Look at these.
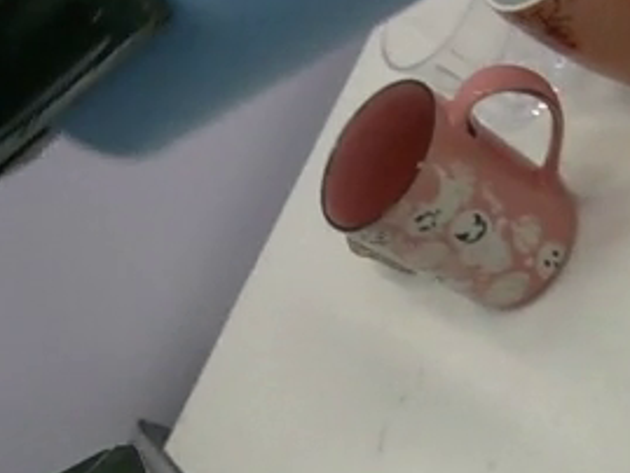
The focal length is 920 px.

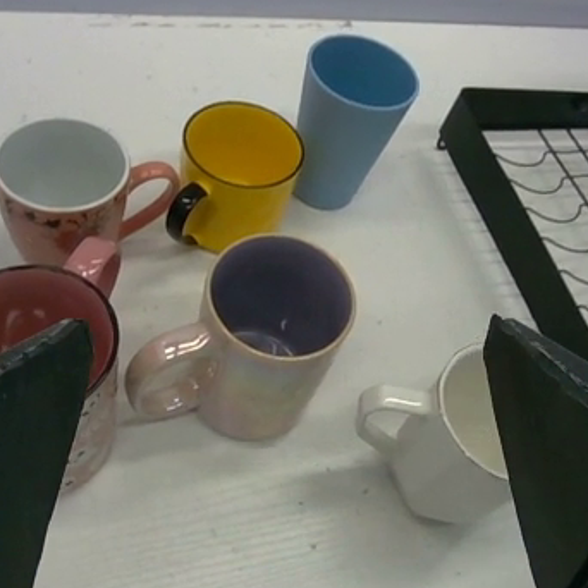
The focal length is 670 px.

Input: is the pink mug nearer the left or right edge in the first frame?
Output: right
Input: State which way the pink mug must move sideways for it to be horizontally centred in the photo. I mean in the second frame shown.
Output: right
